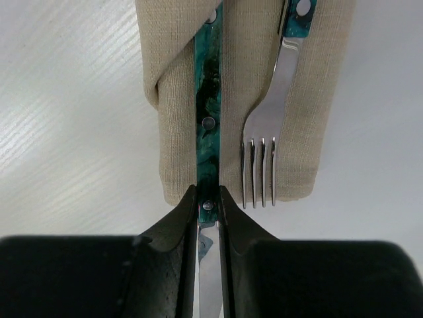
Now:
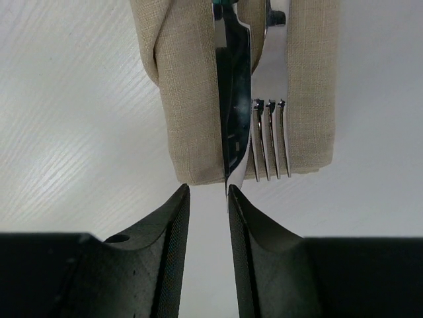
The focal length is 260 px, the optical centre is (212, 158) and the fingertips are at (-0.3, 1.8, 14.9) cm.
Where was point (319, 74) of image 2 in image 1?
[314, 117]
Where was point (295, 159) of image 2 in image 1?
[280, 189]
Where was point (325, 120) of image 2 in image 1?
[312, 156]
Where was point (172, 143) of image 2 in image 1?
[164, 166]
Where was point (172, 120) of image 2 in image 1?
[167, 145]
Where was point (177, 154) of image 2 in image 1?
[167, 177]
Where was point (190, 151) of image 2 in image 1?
[181, 175]
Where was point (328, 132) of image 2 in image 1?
[313, 167]
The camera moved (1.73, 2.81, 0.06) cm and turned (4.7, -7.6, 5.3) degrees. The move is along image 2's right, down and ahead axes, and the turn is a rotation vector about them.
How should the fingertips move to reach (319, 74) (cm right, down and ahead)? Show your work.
Match in image 1: (314, 117)
Lens distortion: small
Corrected for the turn = (314, 117) rotated by (-4.7, 7.6, -5.3) degrees = (351, 125)
Parallax in y = 125 - 74 = 51 px
Pixels from centre = 125 - 158 = -33 px
Depth = (focal length · move down - pixels from centre · move ahead) / parallax = (260 · 2.81 - (-33) · 0.06) / 51 = (730.6 - (-1.98)) / 51 = 732.58 / 51 = 14.4 cm
Right of the camera = (x - centre x) · depth / focal length = (319 - 212) · 14.4 / 260 = 5.9 cm
Down from the camera = (y - centre y) · depth / focal length = (74 - 158) · 14.4 / 260 = -4.7 cm
Offset = (right, down, depth) - fingertips = (5.9, -4.7, 14.4) - (-0.3, 1.8, 14.9) = (6.2, -6.5, -0.5) cm
Between the fingers? no
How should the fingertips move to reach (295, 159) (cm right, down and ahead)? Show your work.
Match in image 1: (280, 189)
Lens distortion: small
Corrected for the turn = (280, 189) rotated by (-4.7, 7.6, -5.3) degrees = (323, 204)
Parallax in y = 204 - 159 = 45 px
Pixels from centre = 204 - 158 = 46 px
Depth = (focal length · move down - pixels from centre · move ahead) / parallax = (260 · 2.81 - 46 · 0.06) / 45 = (730.6 - 2.76) / 45 = 727.84 / 45 = 16.2 cm
Right of the camera = (x - centre x) · depth / focal length = (295 - 212) · 16.2 / 260 = 5.2 cm
Down from the camera = (y - centre y) · depth / focal length = (159 - 158) · 16.2 / 260 = 0.1 cm
Offset = (right, down, depth) - fingertips = (5.2, 0.1, 16.2) - (-0.3, 1.8, 14.9) = (5.5, -1.7, 1.3) cm
Between the fingers? no
